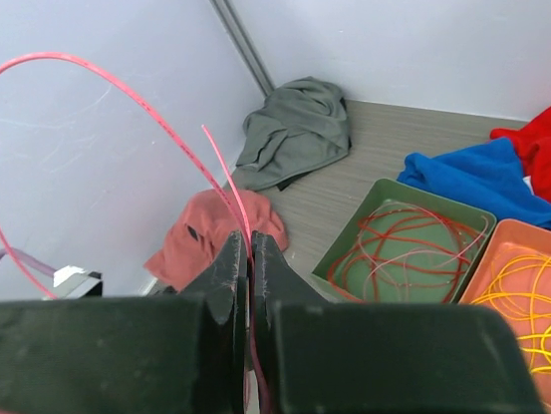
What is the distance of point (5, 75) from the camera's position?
1.792 ft

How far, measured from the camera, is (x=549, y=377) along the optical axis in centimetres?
45.4

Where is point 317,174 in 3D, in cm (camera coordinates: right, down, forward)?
(8.1, -6.4, 76.1)

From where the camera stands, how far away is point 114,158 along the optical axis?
2.324ft

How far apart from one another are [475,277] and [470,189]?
133 mm

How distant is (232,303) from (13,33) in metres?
0.650

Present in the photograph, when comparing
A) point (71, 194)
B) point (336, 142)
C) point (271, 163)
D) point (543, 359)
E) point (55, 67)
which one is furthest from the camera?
point (271, 163)

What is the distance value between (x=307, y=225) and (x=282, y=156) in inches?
6.53

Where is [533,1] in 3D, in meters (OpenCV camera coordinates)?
(0.324, -0.258, 0.489)

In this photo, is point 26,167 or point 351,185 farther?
point 351,185

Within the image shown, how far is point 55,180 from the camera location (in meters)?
0.641

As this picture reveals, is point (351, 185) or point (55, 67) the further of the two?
point (351, 185)

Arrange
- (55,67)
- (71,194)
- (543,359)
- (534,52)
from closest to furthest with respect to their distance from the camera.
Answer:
1. (543,359)
2. (534,52)
3. (55,67)
4. (71,194)

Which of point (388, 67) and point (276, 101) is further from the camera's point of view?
point (276, 101)

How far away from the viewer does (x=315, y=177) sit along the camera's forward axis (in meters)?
0.759

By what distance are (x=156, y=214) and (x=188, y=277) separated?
0.184 meters

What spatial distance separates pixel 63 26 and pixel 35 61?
0.231ft

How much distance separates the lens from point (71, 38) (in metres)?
0.597

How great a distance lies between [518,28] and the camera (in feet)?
1.725

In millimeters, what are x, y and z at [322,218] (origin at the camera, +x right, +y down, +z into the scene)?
(83, 21, 700)

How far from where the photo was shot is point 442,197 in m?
0.576

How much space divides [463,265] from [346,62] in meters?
0.431

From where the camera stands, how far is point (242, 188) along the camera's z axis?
0.820m
